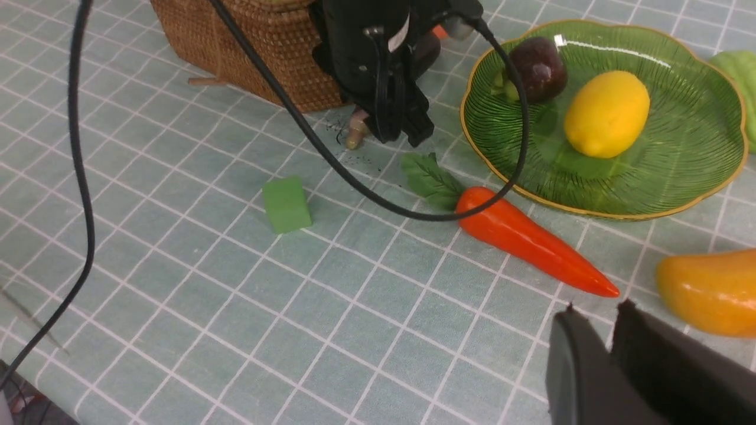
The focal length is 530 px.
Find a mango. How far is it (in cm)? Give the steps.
Location: (709, 293)
Edge pixels: (705, 254), (705, 332)
Apparent size = 332 - 254 = 78 px
True size ~ 5.7 cm
Depth = focal length * true size / apparent size = 530 * 5.7 / 78 = 38.7 cm
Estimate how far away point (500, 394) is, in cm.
39.7
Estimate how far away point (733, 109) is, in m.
0.488
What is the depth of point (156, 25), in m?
0.685
